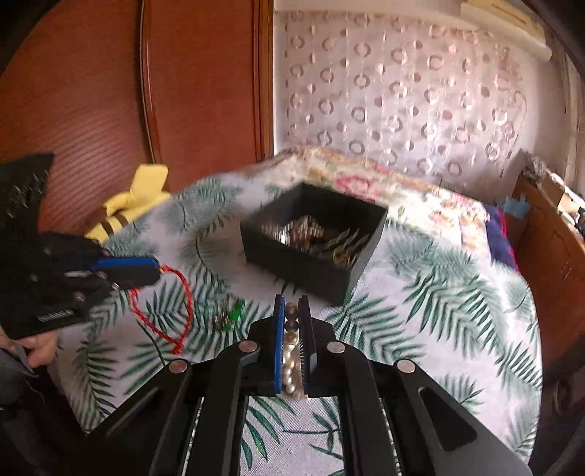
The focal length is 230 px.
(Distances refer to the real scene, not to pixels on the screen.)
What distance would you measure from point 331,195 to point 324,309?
0.151 metres

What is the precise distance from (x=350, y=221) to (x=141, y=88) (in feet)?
2.984

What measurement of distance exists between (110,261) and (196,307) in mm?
106

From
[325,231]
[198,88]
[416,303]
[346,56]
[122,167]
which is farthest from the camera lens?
[346,56]

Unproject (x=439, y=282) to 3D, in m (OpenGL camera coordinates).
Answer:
(0.185, -0.044, -0.235)

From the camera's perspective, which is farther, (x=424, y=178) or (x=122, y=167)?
(x=424, y=178)

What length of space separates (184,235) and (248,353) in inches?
11.03

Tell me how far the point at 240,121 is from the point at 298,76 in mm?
1169

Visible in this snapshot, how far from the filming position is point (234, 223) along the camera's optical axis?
329 millimetres

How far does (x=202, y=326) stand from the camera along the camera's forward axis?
19.9 cm

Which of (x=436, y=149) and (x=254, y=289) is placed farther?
(x=436, y=149)

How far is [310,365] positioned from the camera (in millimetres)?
75

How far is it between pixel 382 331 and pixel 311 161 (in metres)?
1.226

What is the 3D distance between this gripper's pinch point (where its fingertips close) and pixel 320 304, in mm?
98

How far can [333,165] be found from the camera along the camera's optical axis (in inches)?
50.30

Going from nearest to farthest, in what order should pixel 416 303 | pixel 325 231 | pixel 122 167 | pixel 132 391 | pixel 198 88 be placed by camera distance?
pixel 132 391 < pixel 416 303 < pixel 325 231 < pixel 122 167 < pixel 198 88

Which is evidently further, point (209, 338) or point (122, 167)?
point (122, 167)

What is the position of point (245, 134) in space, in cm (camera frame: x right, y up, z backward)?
(-27.0, 66.1, -119.7)

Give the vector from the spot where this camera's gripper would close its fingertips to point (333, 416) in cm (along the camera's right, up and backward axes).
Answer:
(3.1, -9.4, -0.6)

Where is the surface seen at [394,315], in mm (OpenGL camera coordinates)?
(105, -69, -206)

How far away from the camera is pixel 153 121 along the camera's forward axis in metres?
0.670

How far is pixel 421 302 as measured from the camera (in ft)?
0.704

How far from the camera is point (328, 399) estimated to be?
14.7 cm

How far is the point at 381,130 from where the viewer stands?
1.682 m

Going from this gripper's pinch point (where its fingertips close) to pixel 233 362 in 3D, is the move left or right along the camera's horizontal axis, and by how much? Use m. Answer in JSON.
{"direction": "left", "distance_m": 0.021}

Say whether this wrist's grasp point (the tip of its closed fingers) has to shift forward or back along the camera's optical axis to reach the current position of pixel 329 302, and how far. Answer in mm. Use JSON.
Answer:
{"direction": "forward", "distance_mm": 91}

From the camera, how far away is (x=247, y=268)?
0.260 meters
